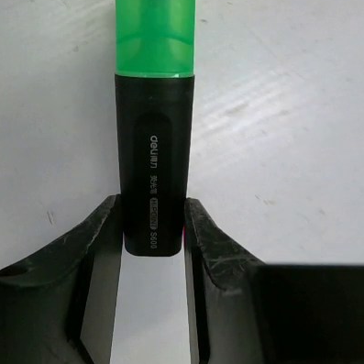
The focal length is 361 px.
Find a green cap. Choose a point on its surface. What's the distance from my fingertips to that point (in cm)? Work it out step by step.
Where the fingertips would meet: pixel (154, 206), depth ≈ 14.9 cm
Green cap: pixel (155, 29), depth ≈ 11.3 cm
Forward = object depth - fingertip depth = 11.3 - 14.9 = -3.6 cm
Right of the fingertips ≈ 0.2 cm
Down from the fingertips ≈ -6.0 cm
Total distance = √(forward² + right² + down²) = √((-3.6)² + 0.2² + (-6.0)²) = 7.0 cm
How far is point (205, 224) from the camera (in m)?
0.11
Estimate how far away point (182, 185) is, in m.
0.14
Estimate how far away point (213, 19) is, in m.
0.16
